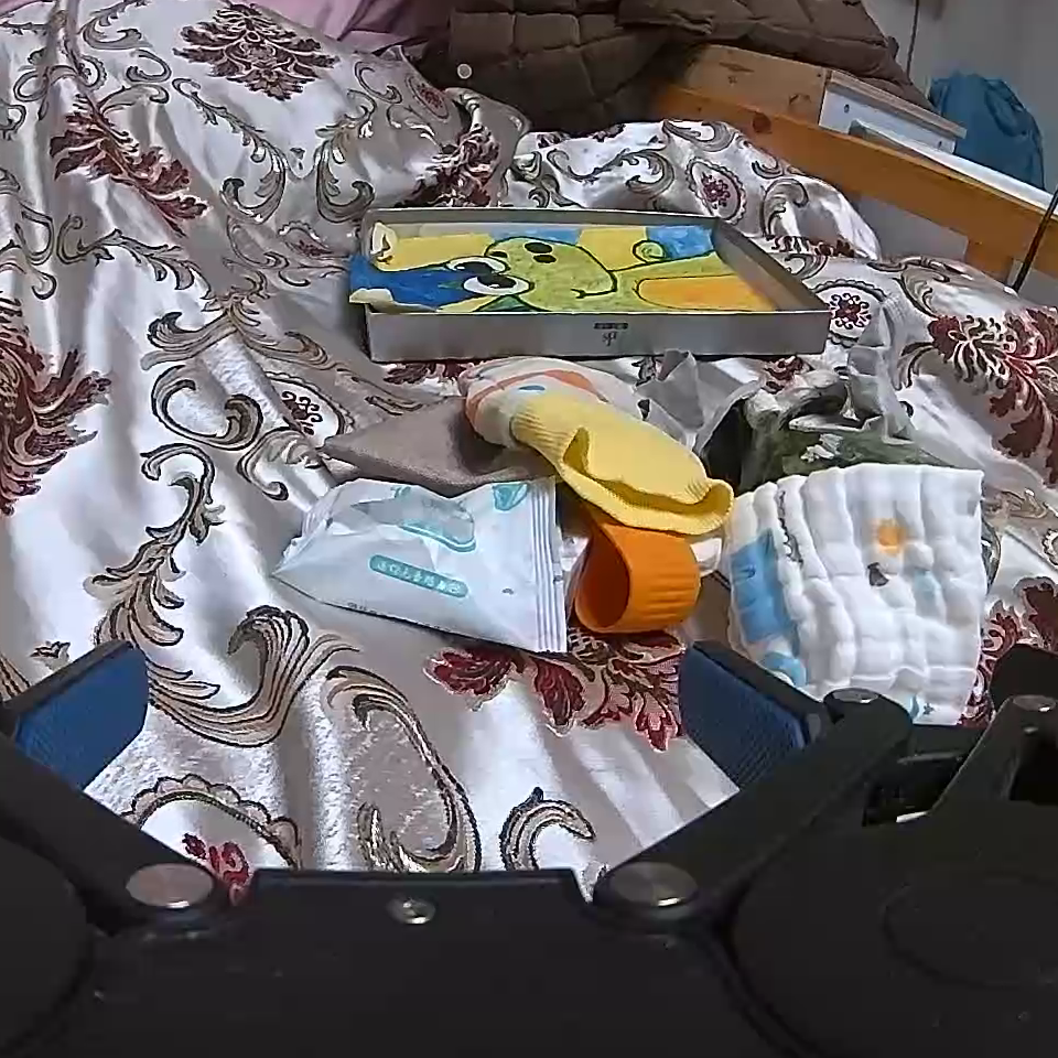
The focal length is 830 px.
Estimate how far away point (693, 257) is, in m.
0.740
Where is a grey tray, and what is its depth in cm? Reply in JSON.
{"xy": [592, 332], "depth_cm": 55.5}
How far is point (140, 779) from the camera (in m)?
0.205
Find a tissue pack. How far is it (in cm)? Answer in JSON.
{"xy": [438, 561], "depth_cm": 28.0}
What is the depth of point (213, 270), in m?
0.592
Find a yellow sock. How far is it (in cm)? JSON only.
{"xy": [614, 451], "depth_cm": 33.0}
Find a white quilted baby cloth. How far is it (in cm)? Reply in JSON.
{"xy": [862, 583], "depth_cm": 28.8}
